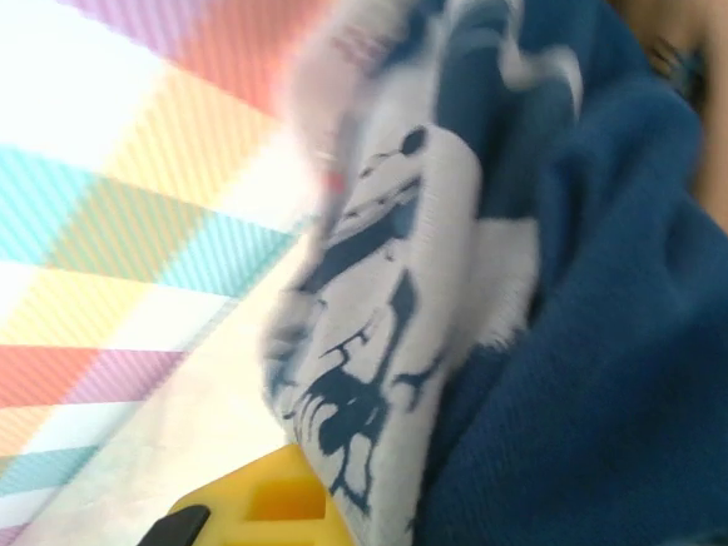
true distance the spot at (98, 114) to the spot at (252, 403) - 261 millimetres.
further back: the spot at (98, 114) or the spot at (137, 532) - The spot at (137, 532).
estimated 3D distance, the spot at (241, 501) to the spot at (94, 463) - 601 millimetres.
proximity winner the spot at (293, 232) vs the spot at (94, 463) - The spot at (293, 232).
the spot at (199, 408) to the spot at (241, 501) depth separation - 407 millimetres.
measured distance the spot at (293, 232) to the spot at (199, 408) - 193 millimetres.
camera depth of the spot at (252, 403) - 434 millimetres.
